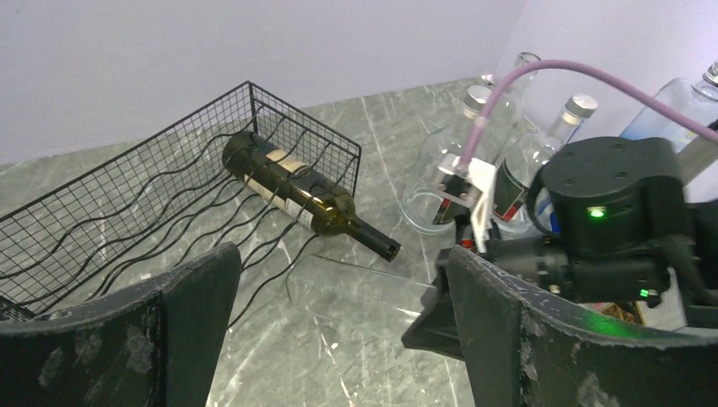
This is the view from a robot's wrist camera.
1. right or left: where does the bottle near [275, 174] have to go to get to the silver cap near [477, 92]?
right
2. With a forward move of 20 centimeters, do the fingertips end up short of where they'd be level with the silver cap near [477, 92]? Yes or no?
Yes
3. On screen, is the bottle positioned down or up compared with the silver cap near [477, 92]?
down
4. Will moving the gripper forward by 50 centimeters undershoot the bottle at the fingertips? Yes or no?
No
